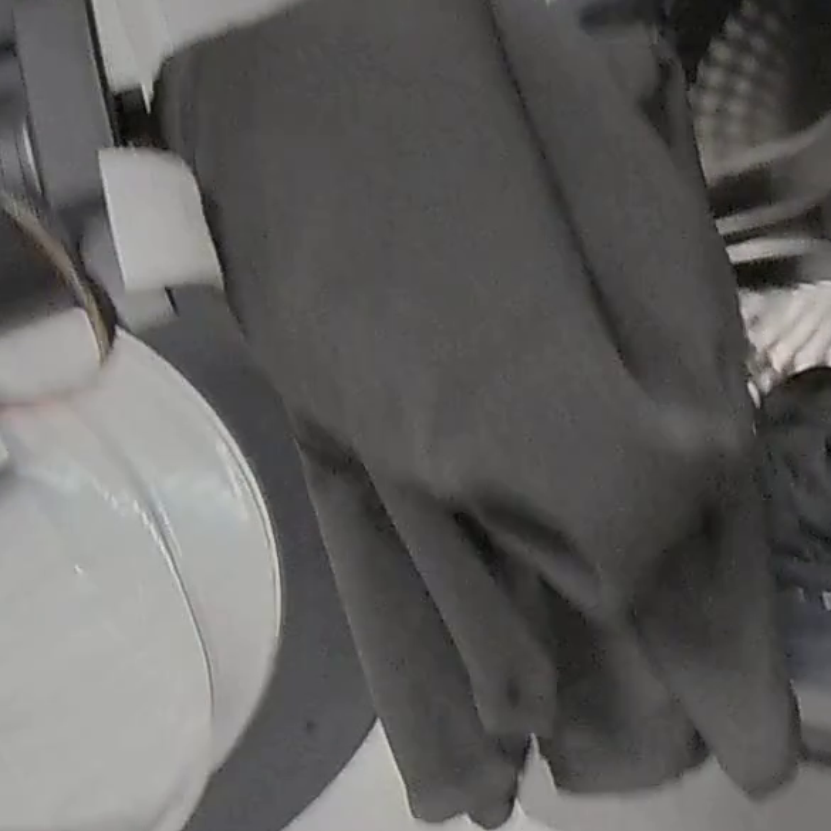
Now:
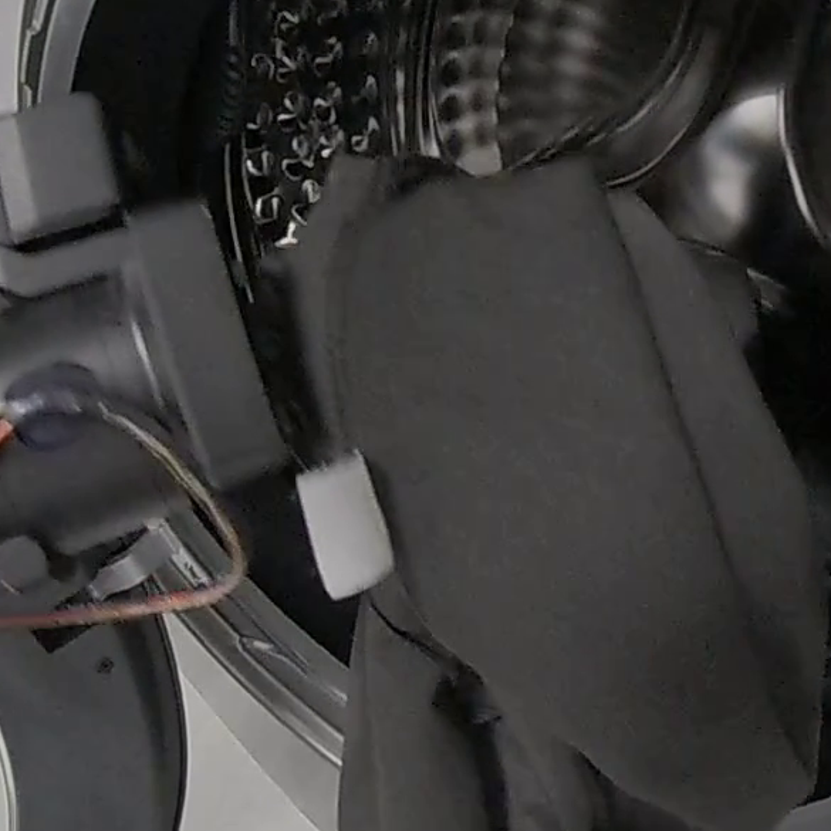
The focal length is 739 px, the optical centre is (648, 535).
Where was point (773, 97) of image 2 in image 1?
out of view
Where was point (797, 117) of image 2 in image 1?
out of view
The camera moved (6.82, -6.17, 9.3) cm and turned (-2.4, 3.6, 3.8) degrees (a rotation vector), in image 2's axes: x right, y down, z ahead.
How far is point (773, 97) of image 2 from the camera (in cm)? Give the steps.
Match in image 1: out of view, so can't triangulate
Estimated depth ≈ 32.8 cm
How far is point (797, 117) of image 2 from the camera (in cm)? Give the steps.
Match in image 1: out of view, so can't triangulate
Estimated depth ≈ 32.9 cm
